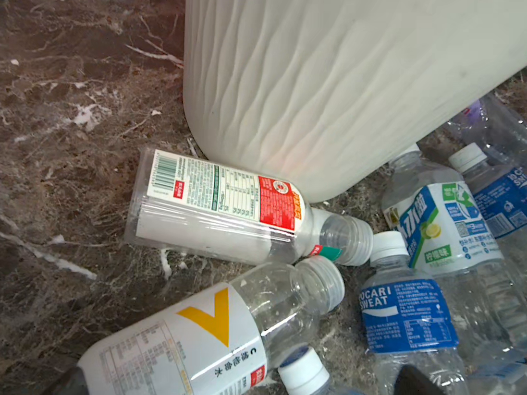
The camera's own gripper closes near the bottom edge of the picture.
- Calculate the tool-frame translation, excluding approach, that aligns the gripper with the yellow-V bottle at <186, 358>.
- left by 2.8 centimeters, then down by 7.0 centimeters
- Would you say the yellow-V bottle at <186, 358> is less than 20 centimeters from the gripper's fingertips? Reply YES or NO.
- YES
